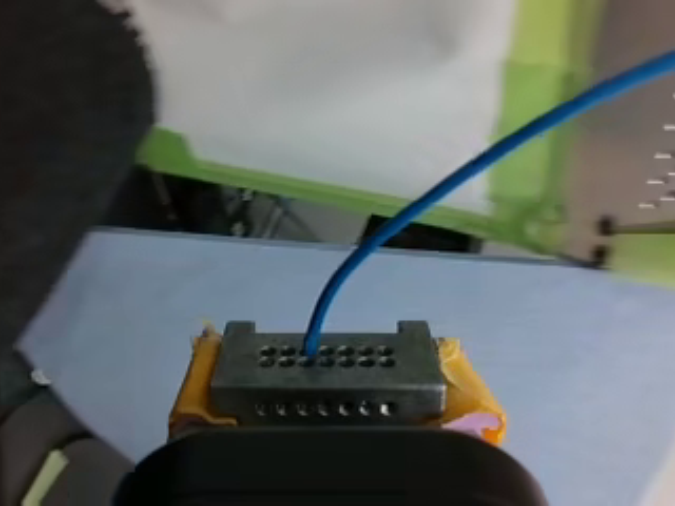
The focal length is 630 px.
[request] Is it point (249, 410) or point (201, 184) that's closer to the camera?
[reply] point (249, 410)
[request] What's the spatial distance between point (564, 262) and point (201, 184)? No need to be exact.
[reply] 24 inches
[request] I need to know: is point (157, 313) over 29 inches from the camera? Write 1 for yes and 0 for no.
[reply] 0
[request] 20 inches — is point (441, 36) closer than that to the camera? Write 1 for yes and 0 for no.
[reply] 1
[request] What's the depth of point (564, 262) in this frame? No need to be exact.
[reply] 18 inches
